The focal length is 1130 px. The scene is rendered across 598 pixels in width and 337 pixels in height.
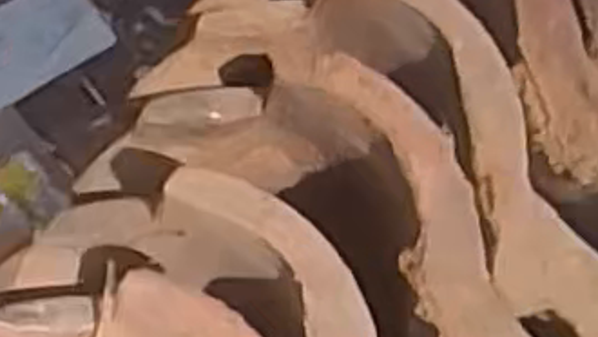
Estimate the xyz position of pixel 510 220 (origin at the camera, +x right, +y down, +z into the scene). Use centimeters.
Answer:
(4.9, 1.2, 26.7)

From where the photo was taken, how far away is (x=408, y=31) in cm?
29.0

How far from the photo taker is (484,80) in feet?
0.91

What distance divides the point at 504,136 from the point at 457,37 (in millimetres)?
29

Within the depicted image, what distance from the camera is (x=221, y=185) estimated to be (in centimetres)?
25.5

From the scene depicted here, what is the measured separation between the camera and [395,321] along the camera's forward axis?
0.29 m

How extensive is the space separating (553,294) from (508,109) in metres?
0.04

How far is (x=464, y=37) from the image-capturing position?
0.924 feet

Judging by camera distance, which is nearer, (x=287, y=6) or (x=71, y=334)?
(x=71, y=334)

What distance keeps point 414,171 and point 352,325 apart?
1.63 inches

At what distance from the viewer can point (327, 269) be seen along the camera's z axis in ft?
0.82

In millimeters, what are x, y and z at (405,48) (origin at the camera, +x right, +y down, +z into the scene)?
(27, -31, 294)

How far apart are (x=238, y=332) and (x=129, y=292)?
2.7 cm

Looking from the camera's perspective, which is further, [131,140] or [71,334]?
[131,140]

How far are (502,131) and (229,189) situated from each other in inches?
2.65

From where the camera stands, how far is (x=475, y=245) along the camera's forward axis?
10.19 inches

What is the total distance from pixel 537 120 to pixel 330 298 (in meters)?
0.08

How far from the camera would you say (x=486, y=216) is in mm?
266

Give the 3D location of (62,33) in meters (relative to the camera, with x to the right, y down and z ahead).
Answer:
(-0.281, -0.161, 1.320)

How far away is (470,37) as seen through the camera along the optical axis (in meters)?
0.28
